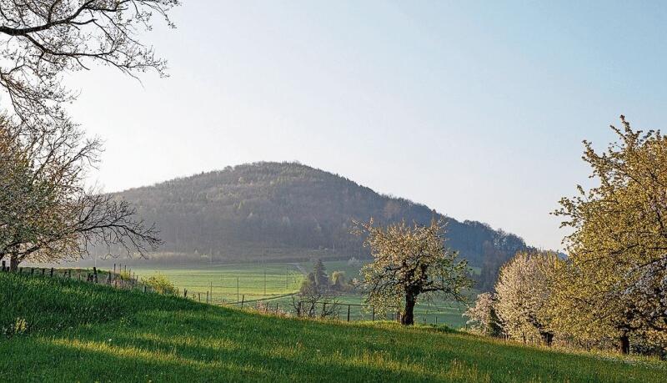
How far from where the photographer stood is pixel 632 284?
25172 millimetres

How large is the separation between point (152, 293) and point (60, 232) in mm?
9603

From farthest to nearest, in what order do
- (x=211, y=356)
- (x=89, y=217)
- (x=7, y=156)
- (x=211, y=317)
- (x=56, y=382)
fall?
1. (x=89, y=217)
2. (x=7, y=156)
3. (x=211, y=317)
4. (x=211, y=356)
5. (x=56, y=382)

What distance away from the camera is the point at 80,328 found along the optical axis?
15.0 meters

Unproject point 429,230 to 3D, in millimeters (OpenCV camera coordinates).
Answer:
(7991, 3252, 42375)

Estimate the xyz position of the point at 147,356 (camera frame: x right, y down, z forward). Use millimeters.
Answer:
(-4193, 3715, 11492)

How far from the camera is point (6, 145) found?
2812 cm

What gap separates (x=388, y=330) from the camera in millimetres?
25516

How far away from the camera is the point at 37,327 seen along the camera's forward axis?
14797mm

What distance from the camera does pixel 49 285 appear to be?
19.0 meters

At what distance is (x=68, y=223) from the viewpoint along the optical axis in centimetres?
3550

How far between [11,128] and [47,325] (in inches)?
794

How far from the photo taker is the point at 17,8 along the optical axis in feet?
59.5

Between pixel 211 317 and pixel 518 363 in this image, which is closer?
pixel 518 363

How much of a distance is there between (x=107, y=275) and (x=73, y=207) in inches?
270

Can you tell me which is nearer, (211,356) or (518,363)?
(211,356)

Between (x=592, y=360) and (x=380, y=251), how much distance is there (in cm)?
2358

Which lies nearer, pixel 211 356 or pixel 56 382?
pixel 56 382

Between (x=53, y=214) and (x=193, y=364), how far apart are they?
23.4 meters

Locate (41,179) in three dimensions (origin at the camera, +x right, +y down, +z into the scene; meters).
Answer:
(-16.30, -0.65, 28.48)

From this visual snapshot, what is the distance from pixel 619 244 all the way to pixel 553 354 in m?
6.50

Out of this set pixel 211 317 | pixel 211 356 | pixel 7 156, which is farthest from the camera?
pixel 7 156

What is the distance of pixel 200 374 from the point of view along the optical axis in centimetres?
1023
